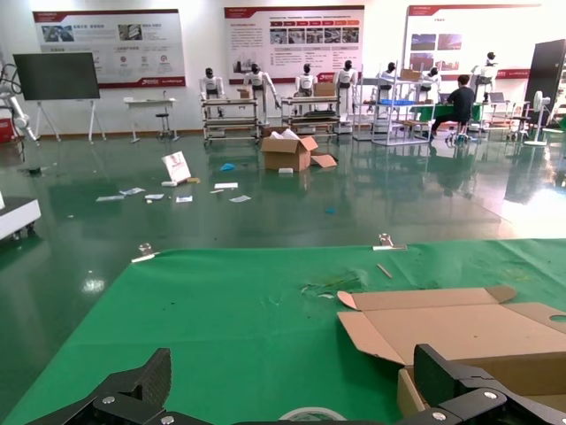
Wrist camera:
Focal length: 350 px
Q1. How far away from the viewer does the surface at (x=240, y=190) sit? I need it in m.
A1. 3.565

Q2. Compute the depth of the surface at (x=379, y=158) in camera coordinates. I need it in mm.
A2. 4709

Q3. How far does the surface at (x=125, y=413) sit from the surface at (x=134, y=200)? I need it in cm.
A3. 347.4

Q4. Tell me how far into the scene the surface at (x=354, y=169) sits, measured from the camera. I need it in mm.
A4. 4215

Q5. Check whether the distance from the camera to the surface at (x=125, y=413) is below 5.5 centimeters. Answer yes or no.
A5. no

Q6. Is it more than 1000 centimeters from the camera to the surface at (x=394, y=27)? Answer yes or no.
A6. no

